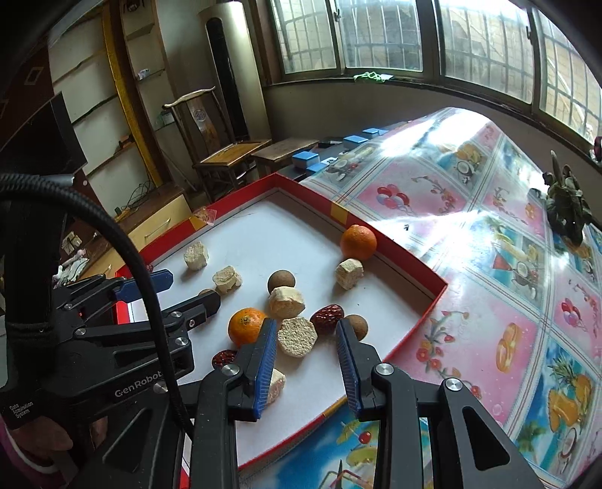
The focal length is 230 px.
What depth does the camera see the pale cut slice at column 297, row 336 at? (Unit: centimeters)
It's about 16.5 cm away.
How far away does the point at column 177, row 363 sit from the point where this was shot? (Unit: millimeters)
Close to 92 mm.
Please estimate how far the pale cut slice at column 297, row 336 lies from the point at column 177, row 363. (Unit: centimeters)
Straight line: 9.2 cm.
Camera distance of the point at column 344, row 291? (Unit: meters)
Maybe 0.204 m.
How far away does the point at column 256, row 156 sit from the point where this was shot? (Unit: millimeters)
Estimated at 1251 mm.
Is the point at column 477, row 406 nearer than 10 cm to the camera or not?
yes
